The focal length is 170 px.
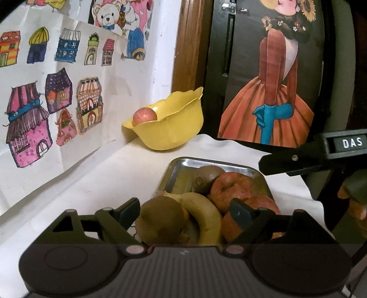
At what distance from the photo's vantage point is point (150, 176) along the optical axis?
0.33 metres

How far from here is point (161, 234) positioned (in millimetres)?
148

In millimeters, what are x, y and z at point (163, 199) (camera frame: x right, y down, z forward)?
(-23, 44, 176)

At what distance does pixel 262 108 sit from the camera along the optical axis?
30.15 inches

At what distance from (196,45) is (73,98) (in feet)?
1.38

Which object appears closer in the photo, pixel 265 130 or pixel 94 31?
pixel 94 31

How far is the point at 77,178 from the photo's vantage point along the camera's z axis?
276 millimetres

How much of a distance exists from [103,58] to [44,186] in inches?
10.48

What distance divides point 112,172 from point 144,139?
0.12 m

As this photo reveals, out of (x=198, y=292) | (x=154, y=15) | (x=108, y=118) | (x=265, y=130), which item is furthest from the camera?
(x=265, y=130)

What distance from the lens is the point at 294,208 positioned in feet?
0.88

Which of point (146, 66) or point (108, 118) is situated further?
point (146, 66)

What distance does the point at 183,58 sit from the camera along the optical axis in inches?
19.23

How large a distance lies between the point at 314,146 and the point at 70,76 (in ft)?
1.08

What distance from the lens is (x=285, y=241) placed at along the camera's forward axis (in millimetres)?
57

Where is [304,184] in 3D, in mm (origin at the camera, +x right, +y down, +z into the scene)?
(311, 67, 356)

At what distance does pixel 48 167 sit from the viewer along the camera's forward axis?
0.659 ft
